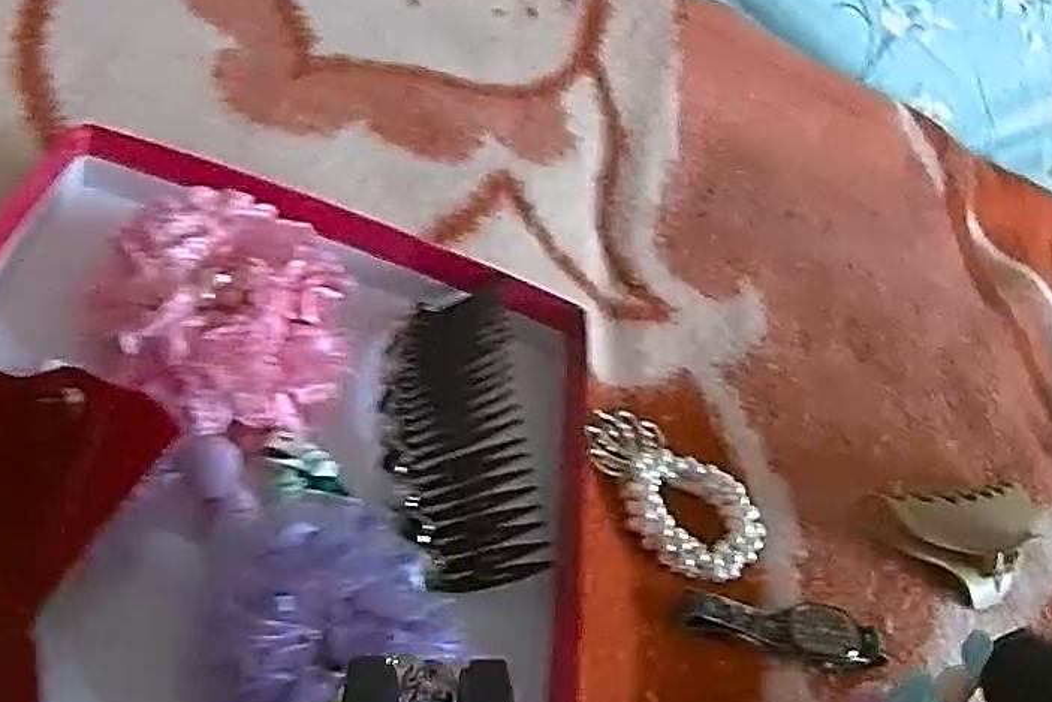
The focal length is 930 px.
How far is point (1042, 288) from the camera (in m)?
0.572
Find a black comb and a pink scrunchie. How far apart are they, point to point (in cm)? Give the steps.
Black comb: at (470, 503), depth: about 28.8 cm
Pink scrunchie: at (222, 294), depth: about 28.3 cm
Gap across the image: about 10.2 cm
Depth gap = 28.8 - 28.3 = 0.5 cm
Straight-line distance = sqrt(gap across the image^2 + depth gap^2) = sqrt(10.2^2 + 0.5^2) = 10.2 cm
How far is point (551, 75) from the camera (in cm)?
49.8
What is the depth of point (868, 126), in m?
0.567
